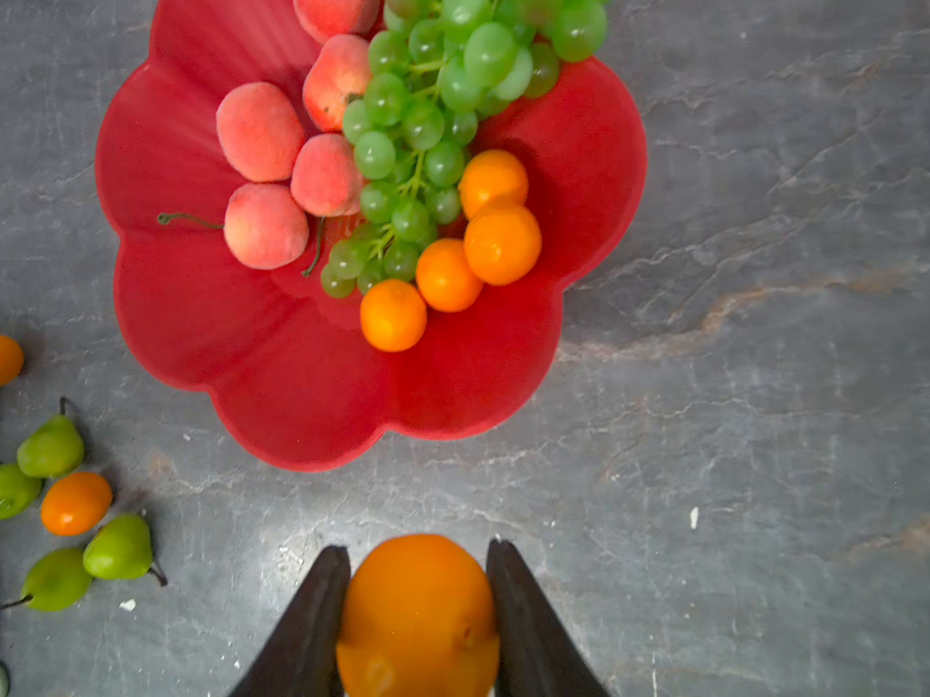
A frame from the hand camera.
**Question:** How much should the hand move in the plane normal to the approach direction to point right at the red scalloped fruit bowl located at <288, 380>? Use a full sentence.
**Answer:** The alignment correction needed for the red scalloped fruit bowl located at <288, 380> in the gripper frame is 66 mm to the left and 22 mm down.

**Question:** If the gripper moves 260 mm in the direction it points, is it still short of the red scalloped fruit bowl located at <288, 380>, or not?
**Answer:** no

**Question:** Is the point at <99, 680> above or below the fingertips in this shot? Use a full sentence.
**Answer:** The point at <99, 680> appears below the fingertips in the shot.

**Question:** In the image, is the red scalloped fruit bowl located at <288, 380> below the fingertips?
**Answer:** No.

